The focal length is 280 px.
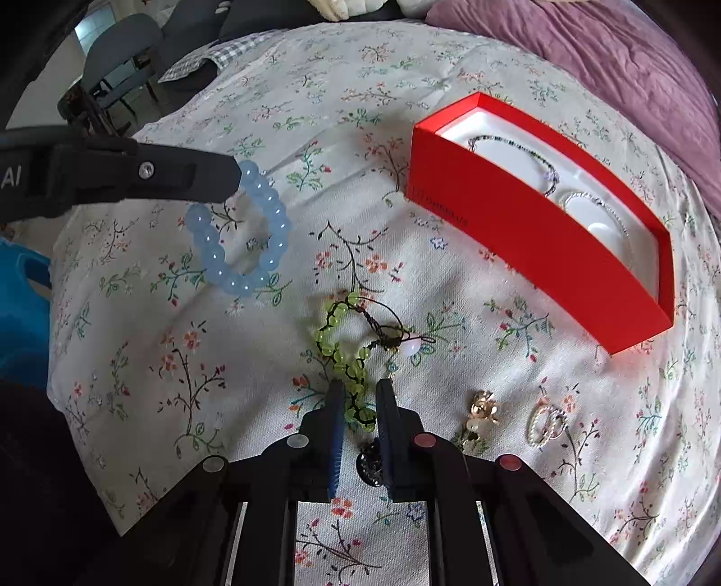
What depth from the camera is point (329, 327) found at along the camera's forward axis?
5.39 inches

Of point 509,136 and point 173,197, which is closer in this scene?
point 173,197

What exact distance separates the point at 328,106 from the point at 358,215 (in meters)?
0.156

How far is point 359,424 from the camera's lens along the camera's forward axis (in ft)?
0.398

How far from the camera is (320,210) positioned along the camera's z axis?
6.33 inches

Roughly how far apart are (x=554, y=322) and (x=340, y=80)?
12.68 inches

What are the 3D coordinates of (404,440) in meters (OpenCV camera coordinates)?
(0.013, 0.038, 0.080)

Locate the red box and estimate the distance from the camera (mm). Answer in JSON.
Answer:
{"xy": [541, 235], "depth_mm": 115}

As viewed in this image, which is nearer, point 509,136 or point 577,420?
point 577,420

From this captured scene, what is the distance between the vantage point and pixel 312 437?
8.1cm

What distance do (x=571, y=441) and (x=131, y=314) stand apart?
0.277 metres

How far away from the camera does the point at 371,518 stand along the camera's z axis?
0.104 m

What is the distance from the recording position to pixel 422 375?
0.130 metres

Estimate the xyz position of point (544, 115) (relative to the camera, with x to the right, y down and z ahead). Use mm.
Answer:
(202, -224, 195)

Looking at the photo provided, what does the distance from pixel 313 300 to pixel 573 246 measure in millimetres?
138

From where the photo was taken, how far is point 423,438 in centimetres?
7.7

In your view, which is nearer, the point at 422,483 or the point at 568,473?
the point at 422,483

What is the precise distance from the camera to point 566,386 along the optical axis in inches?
4.67
